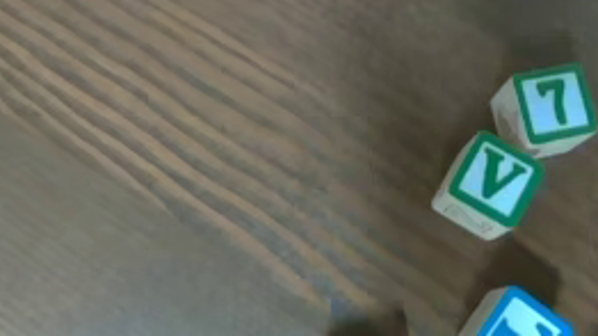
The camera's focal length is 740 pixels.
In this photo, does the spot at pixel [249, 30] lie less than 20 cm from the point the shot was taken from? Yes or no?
no
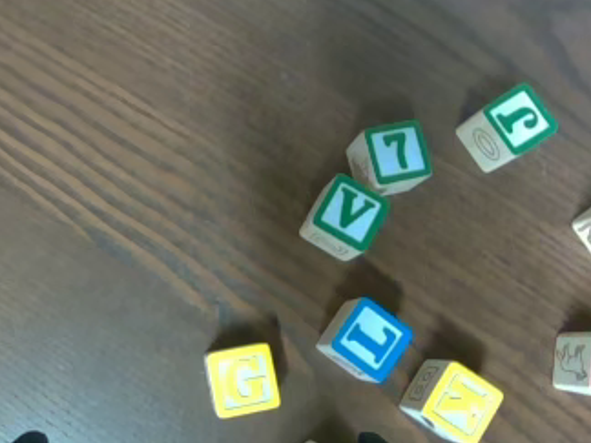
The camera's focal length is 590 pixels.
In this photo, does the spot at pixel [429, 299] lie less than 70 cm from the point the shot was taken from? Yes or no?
yes
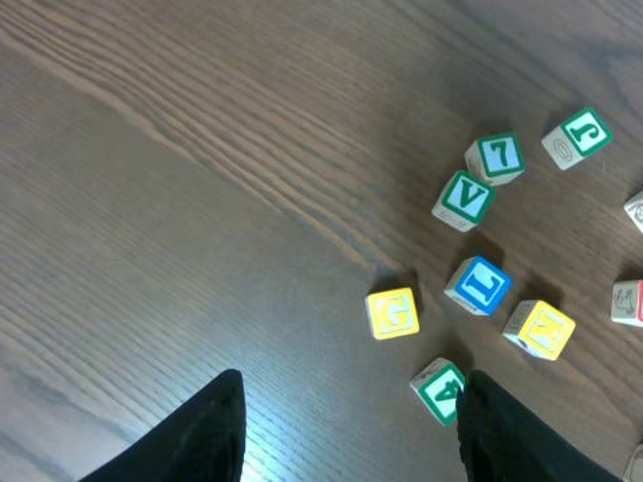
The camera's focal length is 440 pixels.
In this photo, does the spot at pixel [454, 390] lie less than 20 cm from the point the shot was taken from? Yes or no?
no
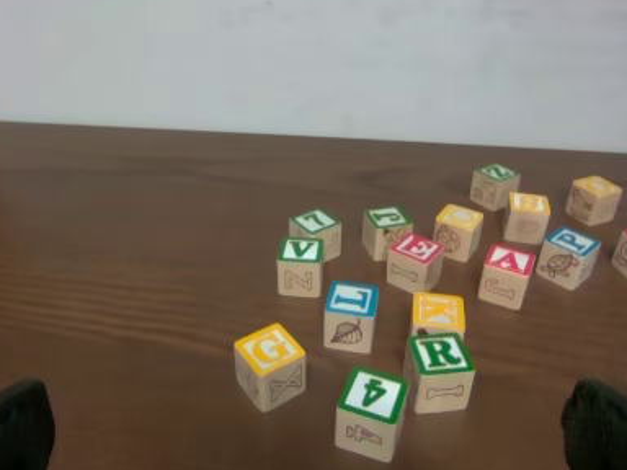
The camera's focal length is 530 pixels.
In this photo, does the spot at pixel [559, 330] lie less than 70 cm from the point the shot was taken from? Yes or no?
yes
